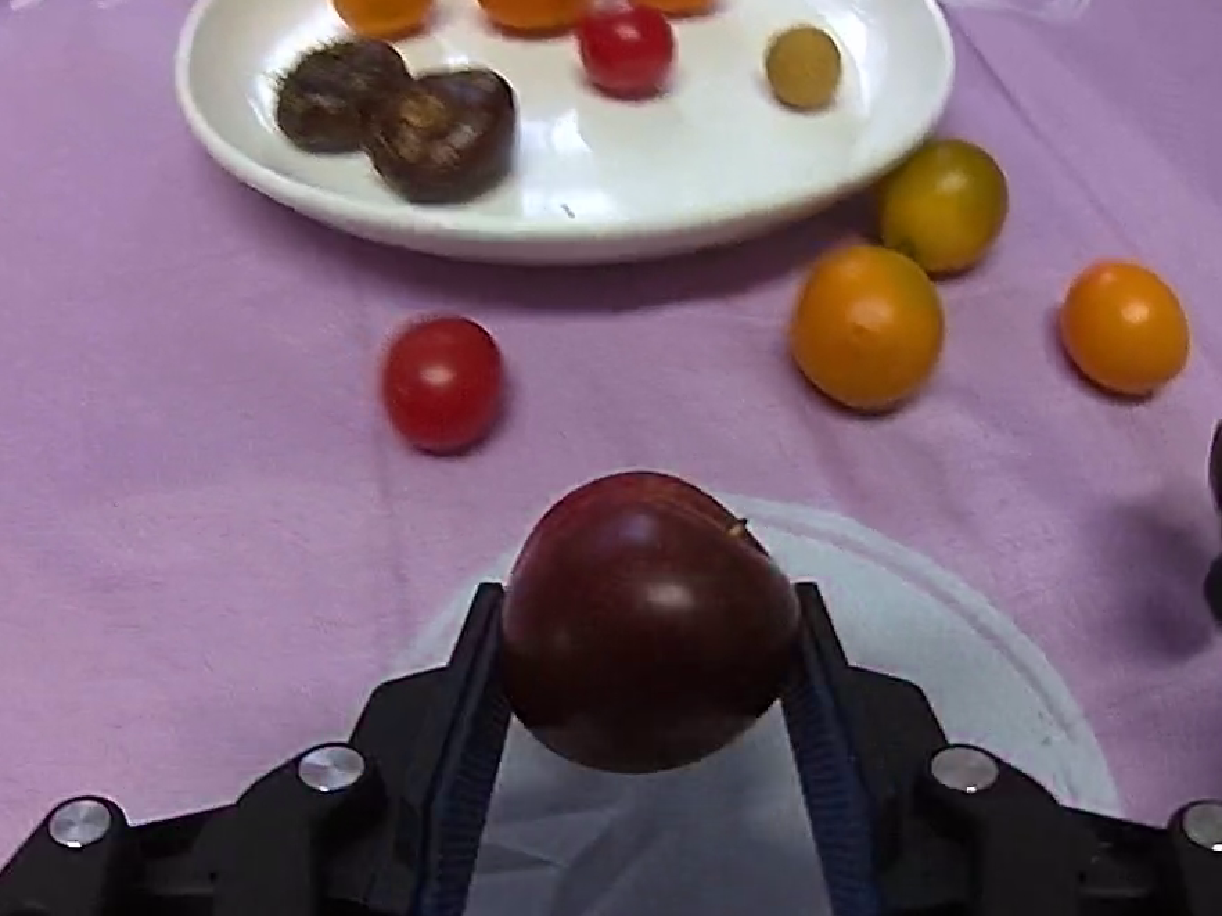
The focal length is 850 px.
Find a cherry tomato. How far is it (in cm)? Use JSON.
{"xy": [444, 383], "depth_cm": 17.8}
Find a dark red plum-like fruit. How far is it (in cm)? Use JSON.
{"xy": [651, 625], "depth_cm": 9.4}
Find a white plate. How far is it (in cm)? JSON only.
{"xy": [880, 2], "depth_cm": 28.4}
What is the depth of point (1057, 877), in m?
0.06
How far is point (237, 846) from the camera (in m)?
0.06
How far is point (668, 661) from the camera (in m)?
0.09
